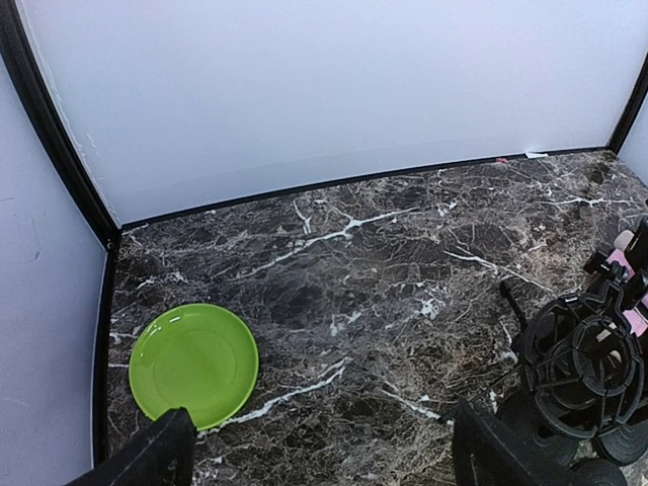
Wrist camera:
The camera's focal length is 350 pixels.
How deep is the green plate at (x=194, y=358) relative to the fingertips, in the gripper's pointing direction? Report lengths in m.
0.209 m
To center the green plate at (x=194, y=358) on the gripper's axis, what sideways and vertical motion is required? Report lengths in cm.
13.7 cm to the left, 17.2 cm down
